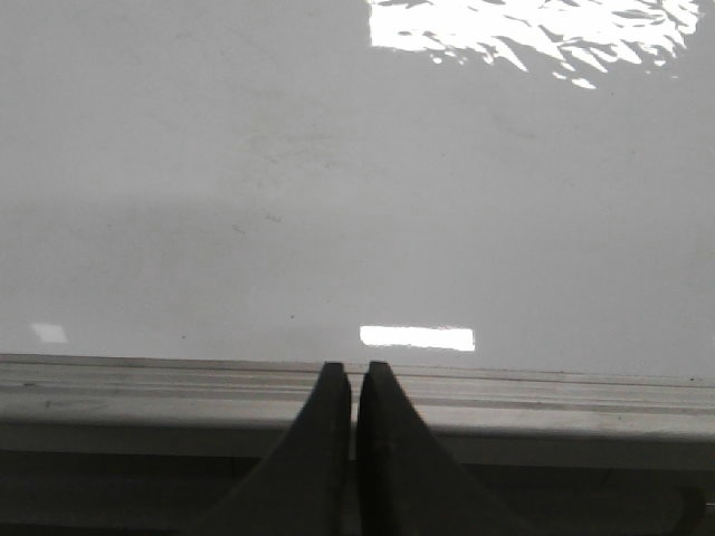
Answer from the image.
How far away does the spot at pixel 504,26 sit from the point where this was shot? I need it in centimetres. 19.1 cm.
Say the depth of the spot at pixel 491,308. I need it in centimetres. 18.3 cm.
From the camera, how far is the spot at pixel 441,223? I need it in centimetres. 18.5 cm.
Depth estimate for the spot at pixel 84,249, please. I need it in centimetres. 17.9 cm.
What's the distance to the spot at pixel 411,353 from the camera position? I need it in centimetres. 18.1 cm.
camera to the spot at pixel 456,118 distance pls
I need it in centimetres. 18.8 cm.
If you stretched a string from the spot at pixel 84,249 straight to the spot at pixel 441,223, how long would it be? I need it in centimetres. 11.7 cm.
